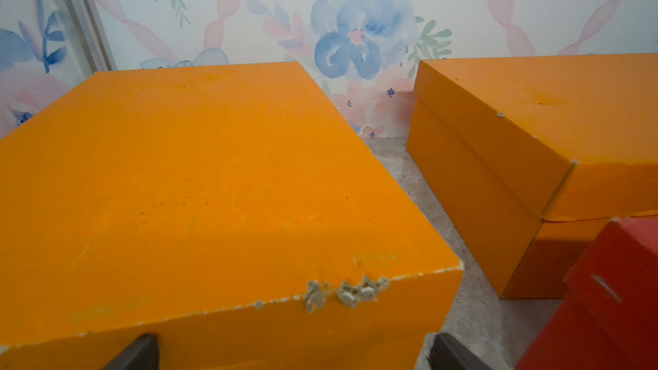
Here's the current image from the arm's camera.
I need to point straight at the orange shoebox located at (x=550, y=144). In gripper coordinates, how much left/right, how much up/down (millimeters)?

right by 155 millimeters, up by 29 millimeters

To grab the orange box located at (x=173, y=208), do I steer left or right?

left

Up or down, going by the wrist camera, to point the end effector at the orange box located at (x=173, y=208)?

up

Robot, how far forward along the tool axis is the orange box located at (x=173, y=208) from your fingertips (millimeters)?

57 millimeters

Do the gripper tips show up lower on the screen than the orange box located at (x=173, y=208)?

yes

